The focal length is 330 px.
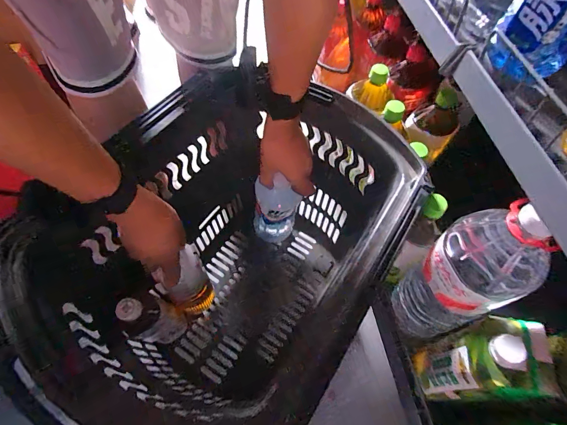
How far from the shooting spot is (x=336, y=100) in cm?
51.4

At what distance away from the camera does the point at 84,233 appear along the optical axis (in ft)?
1.443

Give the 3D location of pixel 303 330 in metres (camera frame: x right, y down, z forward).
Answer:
(0.042, 0.238, 0.669)

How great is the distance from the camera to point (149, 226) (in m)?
0.398

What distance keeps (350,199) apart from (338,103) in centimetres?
17.5

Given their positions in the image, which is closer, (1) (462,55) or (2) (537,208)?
(2) (537,208)

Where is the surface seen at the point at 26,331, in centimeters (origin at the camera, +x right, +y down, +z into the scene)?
(-24.7, 11.6, 33.5)

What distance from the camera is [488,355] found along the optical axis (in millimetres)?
323

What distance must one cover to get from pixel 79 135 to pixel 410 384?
53.6 centimetres

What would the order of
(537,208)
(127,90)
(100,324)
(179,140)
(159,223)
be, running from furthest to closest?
(127,90) → (179,140) → (100,324) → (159,223) → (537,208)

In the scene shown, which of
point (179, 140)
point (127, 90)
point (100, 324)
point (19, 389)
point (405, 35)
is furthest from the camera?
point (405, 35)

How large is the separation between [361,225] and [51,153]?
465mm

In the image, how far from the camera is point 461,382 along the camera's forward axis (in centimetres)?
36.8

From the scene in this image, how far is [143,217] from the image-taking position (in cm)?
38.6

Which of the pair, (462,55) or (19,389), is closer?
(19,389)

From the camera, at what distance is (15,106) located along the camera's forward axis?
0.241m

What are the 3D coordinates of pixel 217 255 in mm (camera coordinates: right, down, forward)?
(-143, 95, 740)

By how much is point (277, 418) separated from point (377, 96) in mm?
619

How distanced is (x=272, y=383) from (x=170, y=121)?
485mm

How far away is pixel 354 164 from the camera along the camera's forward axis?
553mm

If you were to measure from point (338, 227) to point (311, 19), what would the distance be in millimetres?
447

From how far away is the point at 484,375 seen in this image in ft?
1.064
